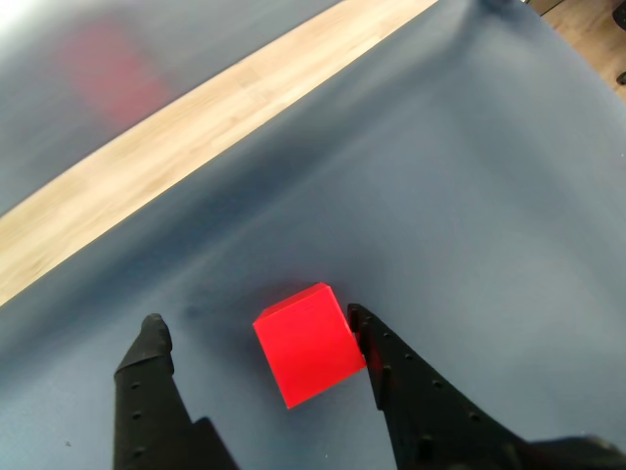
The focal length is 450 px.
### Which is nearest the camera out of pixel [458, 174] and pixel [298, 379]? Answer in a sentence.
Pixel [298, 379] is closest.

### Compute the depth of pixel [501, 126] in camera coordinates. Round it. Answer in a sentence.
It's about 19 centimeters away.

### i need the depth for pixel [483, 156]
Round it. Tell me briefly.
About 19 centimeters.

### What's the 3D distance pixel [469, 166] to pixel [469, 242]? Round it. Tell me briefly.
Close to 3 centimeters.

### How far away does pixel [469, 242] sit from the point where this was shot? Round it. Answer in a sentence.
The camera is 17 centimeters from pixel [469, 242].

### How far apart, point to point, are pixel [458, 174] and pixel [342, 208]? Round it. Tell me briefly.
Roughly 5 centimeters.

